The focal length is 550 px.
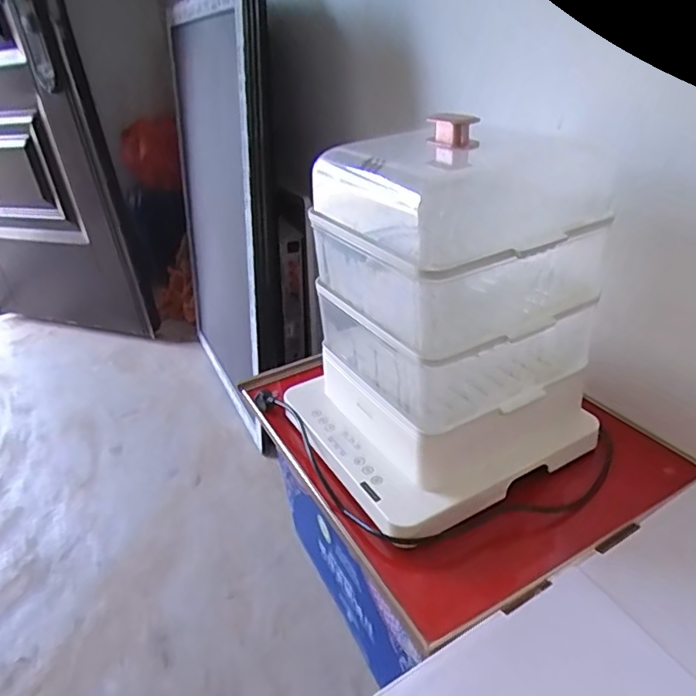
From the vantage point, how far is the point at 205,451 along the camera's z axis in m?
1.38

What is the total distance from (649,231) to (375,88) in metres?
0.68

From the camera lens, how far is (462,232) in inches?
20.33

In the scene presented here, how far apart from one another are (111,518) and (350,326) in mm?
846

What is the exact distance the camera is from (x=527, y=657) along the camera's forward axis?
0.50m

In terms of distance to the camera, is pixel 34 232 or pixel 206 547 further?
pixel 34 232

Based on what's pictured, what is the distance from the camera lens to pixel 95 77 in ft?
6.18

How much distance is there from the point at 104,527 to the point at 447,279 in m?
1.03

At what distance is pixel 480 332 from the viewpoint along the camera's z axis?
22.22 inches

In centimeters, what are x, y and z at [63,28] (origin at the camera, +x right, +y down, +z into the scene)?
(-89.0, -99.9, 173.0)

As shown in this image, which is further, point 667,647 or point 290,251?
point 290,251

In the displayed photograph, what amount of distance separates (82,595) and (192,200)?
41.90 inches

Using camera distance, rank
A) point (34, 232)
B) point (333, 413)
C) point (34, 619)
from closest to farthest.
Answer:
point (333, 413) < point (34, 619) < point (34, 232)

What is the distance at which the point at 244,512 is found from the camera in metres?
1.19

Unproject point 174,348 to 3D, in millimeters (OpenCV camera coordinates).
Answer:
(-578, 1, 1842)

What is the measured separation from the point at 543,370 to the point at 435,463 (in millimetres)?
186

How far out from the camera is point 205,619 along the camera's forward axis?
97.5cm

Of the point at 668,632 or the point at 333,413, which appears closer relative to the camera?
the point at 668,632

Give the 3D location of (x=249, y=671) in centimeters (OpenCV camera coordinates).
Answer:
(-15.7, 51.4, 88.0)

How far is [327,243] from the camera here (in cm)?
66.3

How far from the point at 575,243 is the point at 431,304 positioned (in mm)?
178

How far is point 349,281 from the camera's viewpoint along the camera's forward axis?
2.130ft

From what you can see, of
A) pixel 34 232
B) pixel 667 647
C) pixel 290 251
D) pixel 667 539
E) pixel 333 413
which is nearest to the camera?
pixel 667 647
